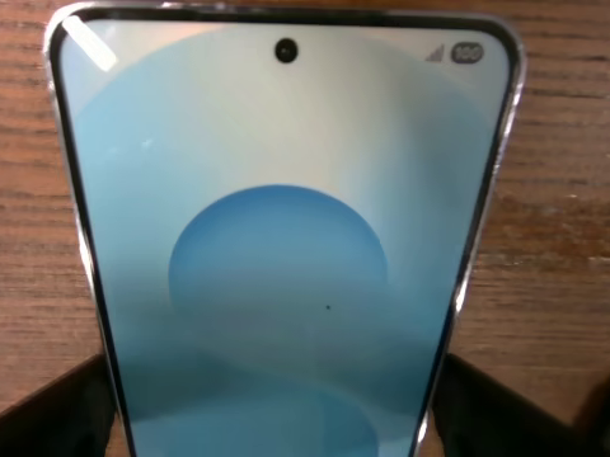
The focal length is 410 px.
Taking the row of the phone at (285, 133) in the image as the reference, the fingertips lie below it.
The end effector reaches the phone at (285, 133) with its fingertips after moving 0.1 in right, 2.3 in up and 0.3 in back.
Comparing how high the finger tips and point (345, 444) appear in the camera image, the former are higher.
